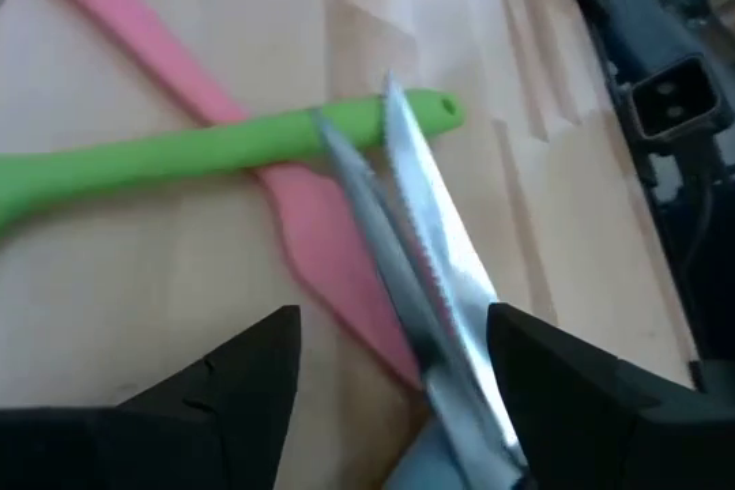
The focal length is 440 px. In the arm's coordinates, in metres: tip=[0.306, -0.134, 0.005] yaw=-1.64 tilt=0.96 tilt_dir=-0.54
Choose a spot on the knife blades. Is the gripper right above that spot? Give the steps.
Knife blades: pixel (444, 313)
Spot straight below the gripper: (372, 337)
Gap right in the image ≈ 0.016 m
Gap up in the image ≈ 0.006 m
Image right, in the arm's axes = (cos(yaw), sin(yaw)) = (cos(-1.64), sin(-1.64)) = (-0.069, -0.998)
Image up, in the arm's axes = (-sin(yaw), cos(yaw)) = (0.998, -0.069)
Move = gap right * image right + gap up * image up = 0.016 * (-0.069, -0.998) + 0.006 * (0.998, -0.069) = (0.005, -0.016) m
Goal = tip + move = (0.306, -0.134) + (0.005, -0.016) = (0.311, -0.150) m
Length of the move = sqrt(0.005^2 + (-0.016)^2) = 0.017 m
Lined up (within 0.02 m)? 0.017 < 0.02, so yes
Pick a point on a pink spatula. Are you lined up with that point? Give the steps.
Pink spatula: pixel (308, 223)
Spot straight below the gripper: (372, 337)
Gap right in the image ≈ -0.021 m
Gap up in the image ≈ 0.028 m
Image right, in the arm's axes = (cos(yaw), sin(yaw)) = (cos(-1.64), sin(-1.64)) = (-0.069, -0.998)
Image up, in the arm's axes = (-sin(yaw), cos(yaw)) = (0.998, -0.069)
Move = gap right * image right + gap up * image up = -0.021 * (-0.069, -0.998) + 0.028 * (0.998, -0.069) = (0.029, 0.019) m
Goal = tip + move = (0.306, -0.134) + (0.029, 0.019) = (0.335, -0.115) m
Length of the move = sqrt(0.029^2 + 0.019^2) = 0.035 m
Lined up (within 0.02 m)? 0.035 >= 0.02, so no
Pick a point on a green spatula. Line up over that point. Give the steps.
Green spatula: pixel (178, 150)
Spot straight below the gripper: (372, 337)
Gap right in the image ≈ -0.057 m
Gap up in the image ≈ 0.034 m
Image right, in the arm's axes = (cos(yaw), sin(yaw)) = (cos(-1.64), sin(-1.64)) = (-0.069, -0.998)
Image up, in the arm's axes = (-sin(yaw), cos(yaw)) = (0.998, -0.069)
Move = gap right * image right + gap up * image up = -0.057 * (-0.069, -0.998) + 0.034 * (0.998, -0.069) = (0.038, 0.055) m
Goal = tip + move = (0.306, -0.134) + (0.038, 0.055) = (0.344, -0.079) m
Length of the move = sqrt(0.038^2 + 0.055^2) = 0.067 m
Lined up before the move (within 0.02 m)? 0.067 >= 0.02, so no
